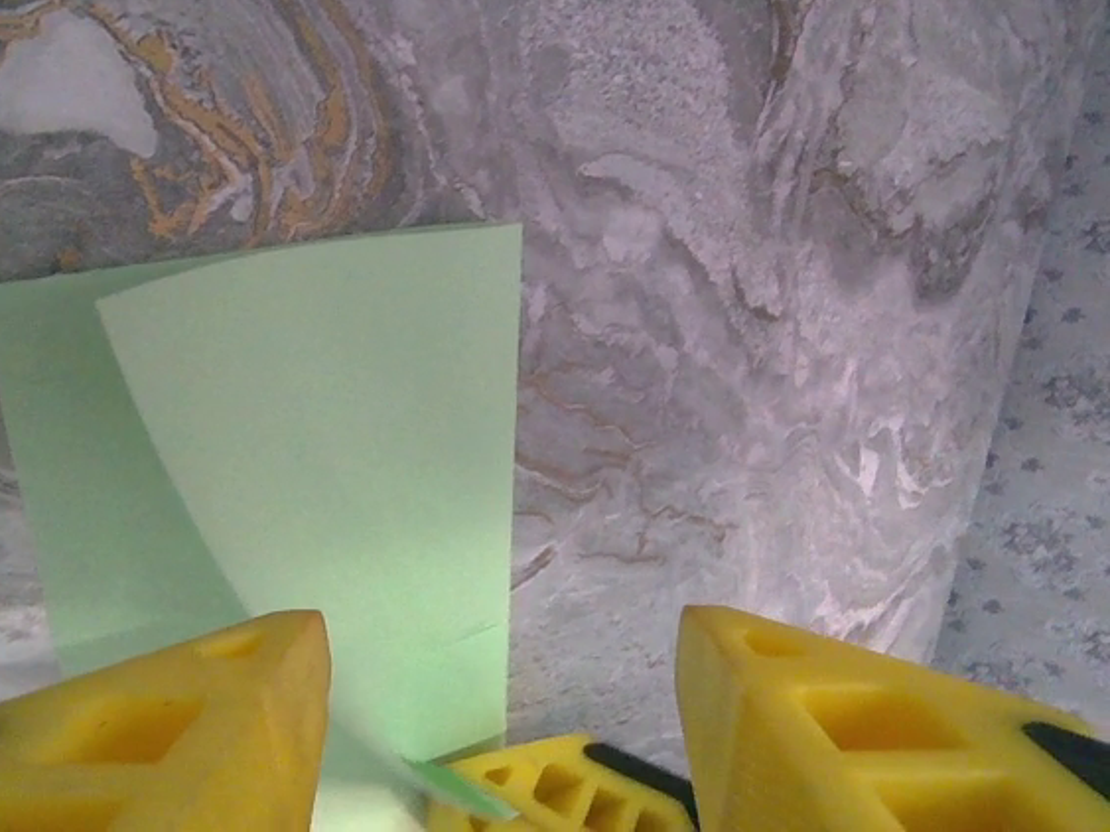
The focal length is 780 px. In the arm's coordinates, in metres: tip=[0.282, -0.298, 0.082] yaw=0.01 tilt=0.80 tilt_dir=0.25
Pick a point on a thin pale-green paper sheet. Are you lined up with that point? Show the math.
Thin pale-green paper sheet: at (257, 432)
Going straight down, the gripper lands at: (237, 486)
Offset right in the picture ≈ 0.004 m
Offset up in the picture ≈ 0.009 m
Picture right, in the arm's axes = (cos(yaw), sin(yaw)) = (cos(0.01), sin(0.01)) = (1.000, 0.010)
Picture up, in the arm's axes = (-sin(yaw), cos(yaw)) = (-0.010, 1.000)
Move = offset right × picture right + offset up × picture up = 0.004 × (1.000, 0.010) + 0.009 × (-0.010, 1.000) = (0.004, 0.009) m
Target = tip + move = (0.282, -0.298) + (0.004, 0.009) = (0.286, -0.289) m
Length of the move = √(0.004² + 0.009²) = 0.010 m
Lined up (within 0.02 m)? 0.010 < 0.02, so yes
